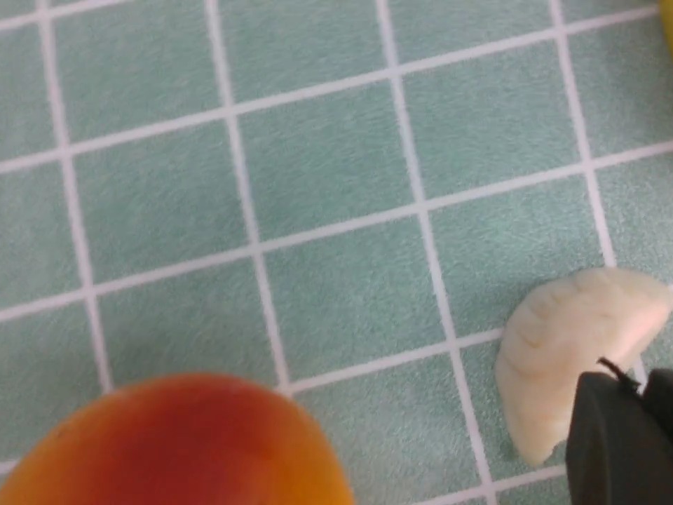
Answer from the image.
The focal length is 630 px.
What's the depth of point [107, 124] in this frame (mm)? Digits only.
192
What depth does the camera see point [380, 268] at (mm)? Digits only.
179
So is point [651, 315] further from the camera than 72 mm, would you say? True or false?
True.
